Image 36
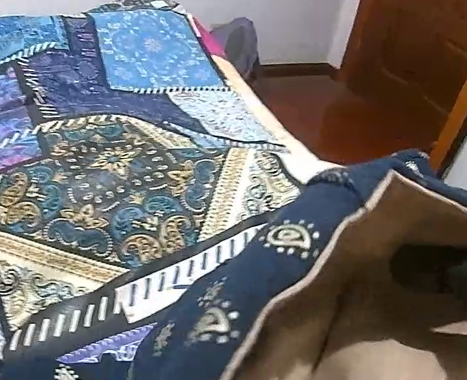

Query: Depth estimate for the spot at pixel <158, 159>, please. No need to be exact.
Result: 29 cm
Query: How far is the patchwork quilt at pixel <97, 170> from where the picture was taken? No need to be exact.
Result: 27 cm
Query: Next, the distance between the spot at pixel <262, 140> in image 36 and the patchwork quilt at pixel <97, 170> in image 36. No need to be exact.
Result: 31 cm
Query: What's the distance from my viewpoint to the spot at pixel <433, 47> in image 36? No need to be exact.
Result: 172 cm
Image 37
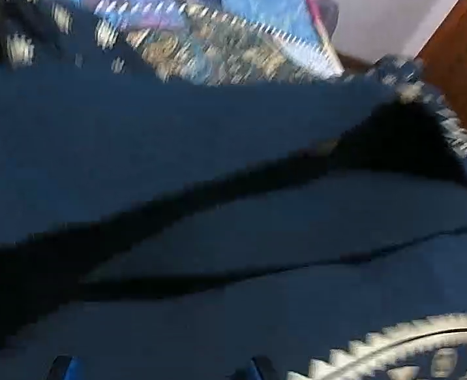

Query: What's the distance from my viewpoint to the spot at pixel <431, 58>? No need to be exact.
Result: 198 cm
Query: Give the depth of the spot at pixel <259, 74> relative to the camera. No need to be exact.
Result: 29 cm
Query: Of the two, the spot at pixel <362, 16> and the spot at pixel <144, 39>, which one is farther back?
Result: the spot at pixel <362, 16>
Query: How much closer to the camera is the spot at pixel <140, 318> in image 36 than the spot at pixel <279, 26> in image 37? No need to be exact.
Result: 38 cm
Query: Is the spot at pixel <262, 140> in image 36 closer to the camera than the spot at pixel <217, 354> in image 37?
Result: no
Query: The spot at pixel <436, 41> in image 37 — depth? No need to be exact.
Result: 193 cm
